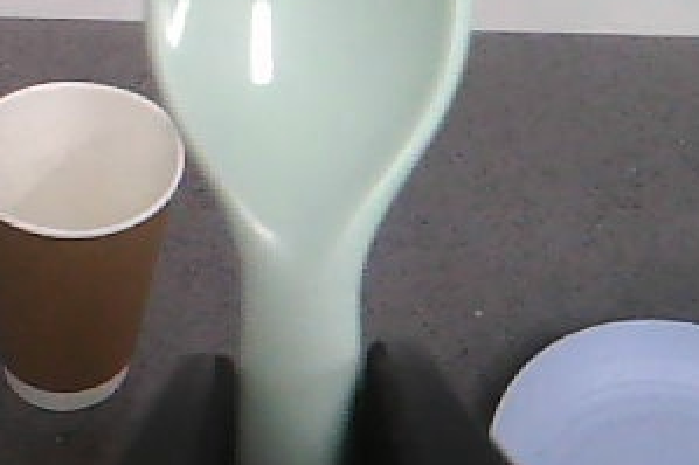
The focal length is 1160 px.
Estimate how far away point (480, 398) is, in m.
0.561
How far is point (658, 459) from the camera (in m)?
0.543
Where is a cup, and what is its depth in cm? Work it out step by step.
Pixel: (71, 164)
Endpoints: (56, 83), (118, 383)
Span in pixels = sqrt((118 - 56)**2 + (383 - 83)**2) = 306 px
True span ~ 13.8 cm
Depth = focal length * true span / span in pixels = 1160 * 13.8 / 306 = 52.3 cm
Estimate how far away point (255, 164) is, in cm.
12.2
